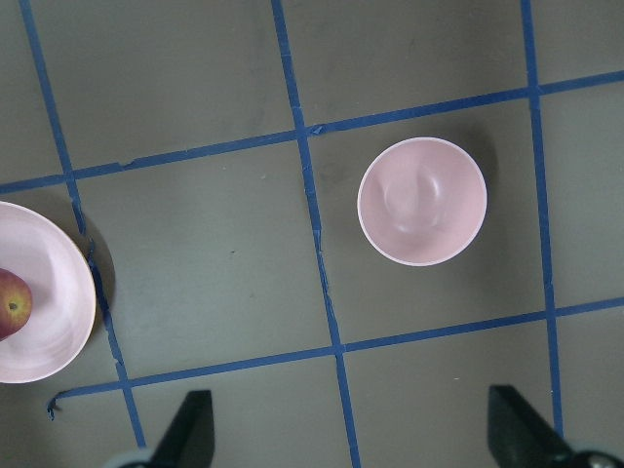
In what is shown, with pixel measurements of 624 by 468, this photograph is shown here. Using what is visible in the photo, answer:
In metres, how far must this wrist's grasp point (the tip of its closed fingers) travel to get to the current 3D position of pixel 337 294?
0.33

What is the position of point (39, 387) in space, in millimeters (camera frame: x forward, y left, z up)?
(512, 311, -173)

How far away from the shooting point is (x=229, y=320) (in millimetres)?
496

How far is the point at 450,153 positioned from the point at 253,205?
0.20 m

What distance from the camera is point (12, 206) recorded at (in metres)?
0.44

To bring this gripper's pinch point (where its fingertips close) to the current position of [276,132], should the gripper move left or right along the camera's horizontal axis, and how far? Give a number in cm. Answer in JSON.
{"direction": "left", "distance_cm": 4.9}

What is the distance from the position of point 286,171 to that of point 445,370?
0.28m

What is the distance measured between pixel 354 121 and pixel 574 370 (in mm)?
371

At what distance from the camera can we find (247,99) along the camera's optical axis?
451mm

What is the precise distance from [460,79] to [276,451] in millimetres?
456

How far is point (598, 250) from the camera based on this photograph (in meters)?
0.48

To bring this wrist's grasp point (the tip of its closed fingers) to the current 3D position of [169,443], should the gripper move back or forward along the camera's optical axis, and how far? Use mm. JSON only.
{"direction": "back", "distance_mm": 47}

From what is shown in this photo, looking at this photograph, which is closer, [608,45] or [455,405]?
[608,45]

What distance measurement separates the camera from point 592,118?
0.45 metres

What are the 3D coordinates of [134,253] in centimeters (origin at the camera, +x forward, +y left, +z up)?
(48.1, 19.1, -1.9)

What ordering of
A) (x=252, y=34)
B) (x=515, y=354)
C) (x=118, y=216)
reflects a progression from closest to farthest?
1. (x=252, y=34)
2. (x=118, y=216)
3. (x=515, y=354)

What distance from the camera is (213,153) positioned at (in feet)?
1.51

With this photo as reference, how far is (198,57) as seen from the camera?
17.45 inches

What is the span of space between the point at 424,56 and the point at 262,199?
21.4 centimetres

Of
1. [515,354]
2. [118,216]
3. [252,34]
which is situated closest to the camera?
[252,34]

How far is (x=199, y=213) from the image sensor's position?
0.47m

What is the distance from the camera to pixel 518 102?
17.78 inches

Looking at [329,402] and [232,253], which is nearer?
[232,253]

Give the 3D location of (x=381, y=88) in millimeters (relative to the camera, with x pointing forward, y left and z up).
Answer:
(449, -68, 146)

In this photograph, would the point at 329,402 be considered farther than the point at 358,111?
Yes

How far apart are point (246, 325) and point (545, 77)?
0.40 meters

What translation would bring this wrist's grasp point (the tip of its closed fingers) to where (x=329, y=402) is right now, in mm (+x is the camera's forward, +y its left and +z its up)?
(355, -6, -132)
